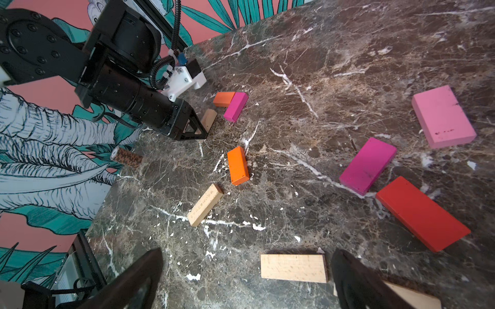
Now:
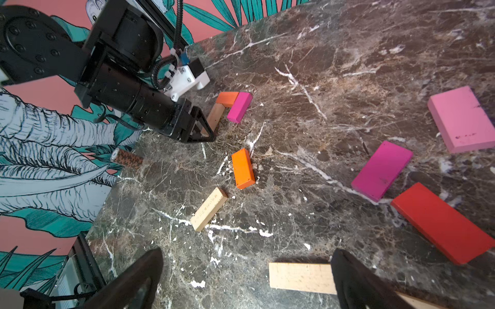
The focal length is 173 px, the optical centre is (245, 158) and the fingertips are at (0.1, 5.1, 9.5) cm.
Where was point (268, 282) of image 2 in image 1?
[260, 273]
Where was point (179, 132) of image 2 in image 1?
[177, 131]
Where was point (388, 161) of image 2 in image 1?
[373, 156]
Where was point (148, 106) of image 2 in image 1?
[147, 106]
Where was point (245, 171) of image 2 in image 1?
[240, 168]
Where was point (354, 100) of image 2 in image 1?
[344, 99]
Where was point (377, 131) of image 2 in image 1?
[365, 129]
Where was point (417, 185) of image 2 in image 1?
[399, 179]
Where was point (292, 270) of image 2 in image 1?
[282, 261]
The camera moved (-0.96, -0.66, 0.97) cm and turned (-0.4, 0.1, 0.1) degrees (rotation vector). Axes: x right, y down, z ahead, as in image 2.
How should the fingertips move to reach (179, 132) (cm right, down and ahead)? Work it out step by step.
Same point in image 1: (177, 131)
Lens distortion: small
With the camera's turn undone = (177, 131) rotated by (0.4, -0.1, -0.1) degrees = (177, 130)
Disparity in x = 177 - 179 = -2 px, too small to triangulate
Estimated depth ≈ 29.4 cm
Right of the camera ≈ -11.1 cm
Down from the camera ≈ -4.2 cm
From the fingertips = (right, down, depth) - fingertips = (-11.1, -4.2, 29.4) - (0.1, 5.1, 9.5) = (-11.2, -9.3, 19.9) cm
Between the fingers? no
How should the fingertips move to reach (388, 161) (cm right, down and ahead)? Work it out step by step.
Same point in image 1: (373, 156)
Lens distortion: small
With the camera's turn undone = (373, 156) rotated by (0.4, -0.1, -0.1) degrees = (373, 155)
Disparity in x = 373 - 388 = -15 px
Pixels from centre = 373 - 245 = 128 px
Depth = (focal length · move right - pixels from centre · move ahead) / disparity = (173 · (-0.96) - 128 · 0.97) / (-15) = (-166.08 - 124.16) / (-15) = -290.24 / (-15) = 19.3 cm
Right of the camera = (x - centre x) · depth / focal length = (388 - 245) · 19.3 / 173 = 16.0 cm
Down from the camera = (y - centre y) · depth / focal length = (161 - 158) · 19.3 / 173 = 0.3 cm
From the fingertips = (right, down, depth) - fingertips = (16.0, 0.3, 19.3) - (0.1, 5.1, 9.5) = (15.9, -4.8, 9.8) cm
Between the fingers? no
